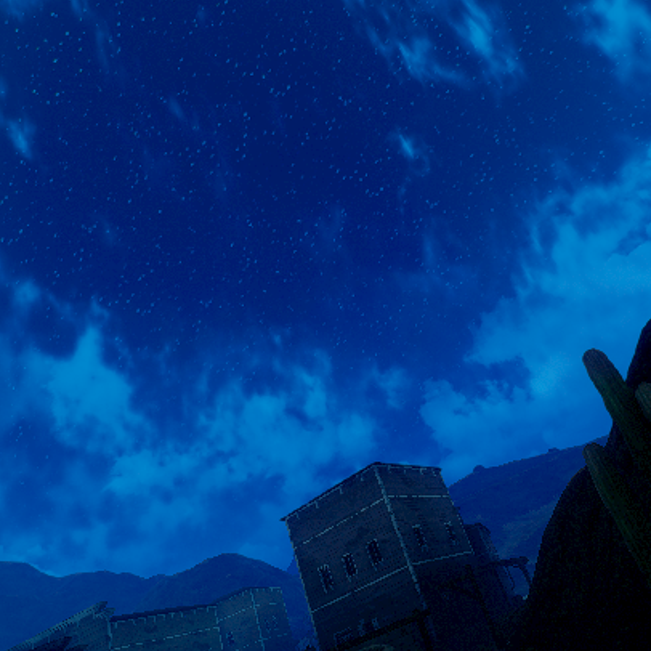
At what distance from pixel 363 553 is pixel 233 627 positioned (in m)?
42.8

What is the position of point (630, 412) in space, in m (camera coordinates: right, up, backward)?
(3.84, -1.11, -5.88)

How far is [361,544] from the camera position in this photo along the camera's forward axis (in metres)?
29.4

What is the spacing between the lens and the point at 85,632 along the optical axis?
4339cm

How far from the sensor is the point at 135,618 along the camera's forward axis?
145 feet

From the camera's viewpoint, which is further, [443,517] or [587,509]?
[443,517]

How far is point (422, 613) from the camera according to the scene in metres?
11.7

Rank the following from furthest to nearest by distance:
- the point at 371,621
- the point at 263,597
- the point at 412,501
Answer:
the point at 263,597 > the point at 412,501 > the point at 371,621

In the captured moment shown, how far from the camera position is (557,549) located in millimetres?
12203

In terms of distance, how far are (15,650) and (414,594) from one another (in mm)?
40321

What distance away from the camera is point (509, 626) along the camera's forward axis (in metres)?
17.9

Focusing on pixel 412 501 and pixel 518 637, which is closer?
pixel 518 637

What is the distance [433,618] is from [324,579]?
7707mm

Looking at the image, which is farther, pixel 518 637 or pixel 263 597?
pixel 263 597

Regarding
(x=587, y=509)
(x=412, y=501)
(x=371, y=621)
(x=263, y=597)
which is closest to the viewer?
(x=587, y=509)

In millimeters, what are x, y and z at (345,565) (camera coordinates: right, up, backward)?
(1348, -14594, -29759)

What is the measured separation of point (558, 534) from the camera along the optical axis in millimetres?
12270

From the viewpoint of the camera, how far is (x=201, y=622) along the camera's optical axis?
4927 centimetres

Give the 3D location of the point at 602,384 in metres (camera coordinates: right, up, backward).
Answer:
(3.64, -0.78, -6.23)

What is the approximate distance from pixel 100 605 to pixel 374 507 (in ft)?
93.0

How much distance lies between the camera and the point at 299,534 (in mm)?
32709

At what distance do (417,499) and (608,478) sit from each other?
27579mm

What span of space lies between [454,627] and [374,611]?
470 cm
